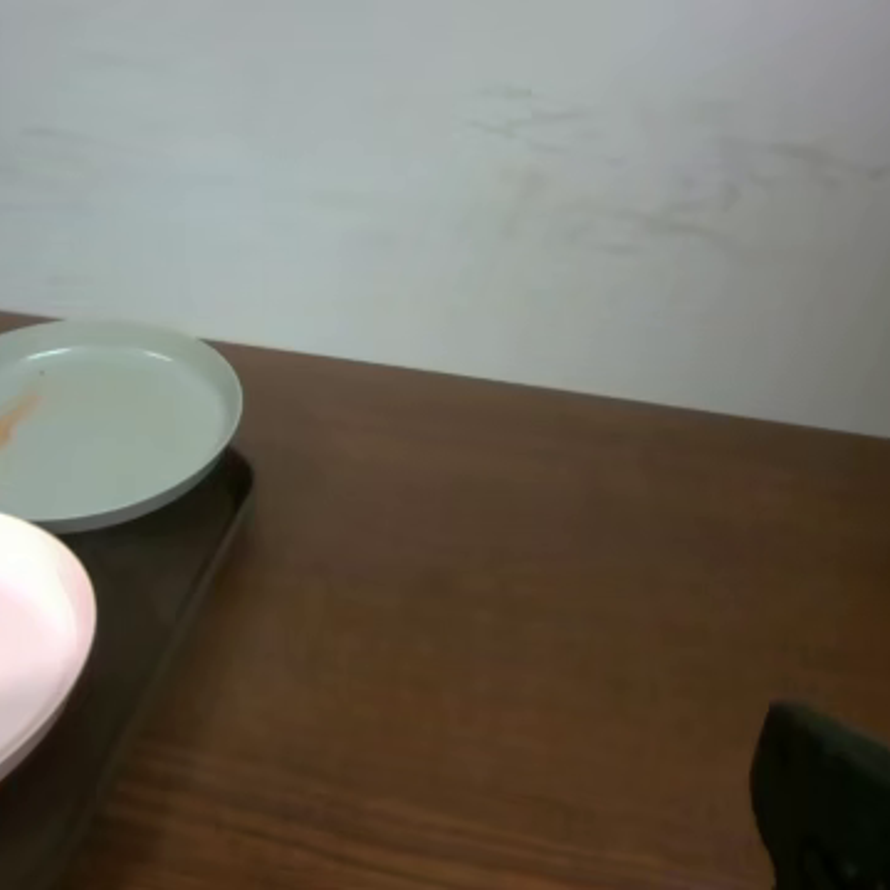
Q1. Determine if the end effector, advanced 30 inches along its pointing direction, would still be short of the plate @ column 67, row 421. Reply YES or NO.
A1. NO.

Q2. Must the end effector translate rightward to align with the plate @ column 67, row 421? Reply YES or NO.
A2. NO.

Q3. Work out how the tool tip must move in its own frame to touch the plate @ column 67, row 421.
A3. 7.4 inches to the left, 4.9 inches down, 15.3 inches forward.

